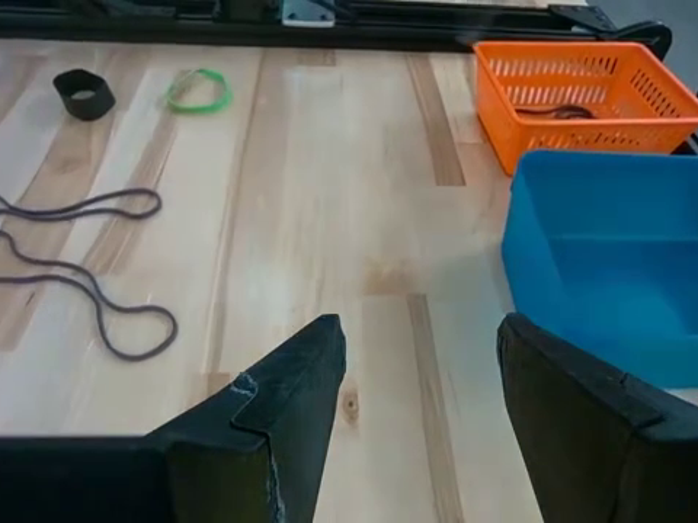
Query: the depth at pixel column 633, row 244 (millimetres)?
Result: That's 307 millimetres.
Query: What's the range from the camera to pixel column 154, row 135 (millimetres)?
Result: About 371 millimetres from the camera.
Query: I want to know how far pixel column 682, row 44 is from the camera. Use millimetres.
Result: I'd say 2303 millimetres.
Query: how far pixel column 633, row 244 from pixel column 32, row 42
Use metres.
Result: Best guess: 0.544 metres.
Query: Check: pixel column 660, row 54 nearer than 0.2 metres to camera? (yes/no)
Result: No
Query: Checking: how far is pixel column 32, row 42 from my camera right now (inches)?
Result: It's 18.0 inches away.
